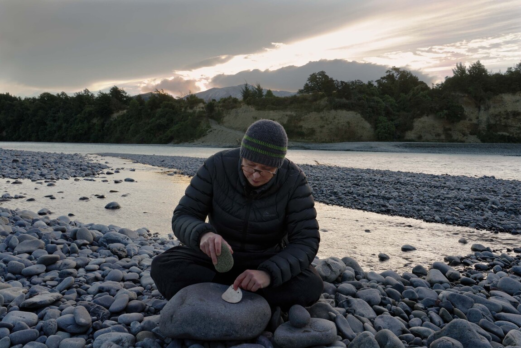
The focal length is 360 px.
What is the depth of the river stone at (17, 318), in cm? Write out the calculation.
Edges: (3, 317), (38, 321)
True span: about 23.0 cm
Apparent span = sqrt((38 - 3)^2 + (321 - 317)^2) = 35 px
Distance from the camera = focal length * true span / apparent span = 360 * 23.0 / 35 = 236.6 cm
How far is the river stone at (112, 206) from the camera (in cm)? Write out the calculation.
Edges: (104, 207), (120, 205)
True span: about 30.4 cm
Apparent span = sqrt((120 - 104)^2 + (207 - 205)^2) = 16 px
Distance from the camera = focal length * true span / apparent span = 360 * 30.4 / 16 = 684.0 cm
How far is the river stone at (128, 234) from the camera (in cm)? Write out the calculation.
Edges: (120, 228), (138, 238)
True span: about 26.5 cm
Apparent span = sqrt((138 - 120)^2 + (238 - 228)^2) = 21 px
Distance from the camera = focal length * true span / apparent span = 360 * 26.5 / 21 = 454.3 cm
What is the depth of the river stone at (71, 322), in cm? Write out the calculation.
Edges: (58, 317), (86, 331)
True span: about 20.9 cm
Apparent span = sqrt((86 - 58)^2 + (331 - 317)^2) = 31 px
Distance from the camera = focal length * true span / apparent span = 360 * 20.9 / 31 = 242.7 cm
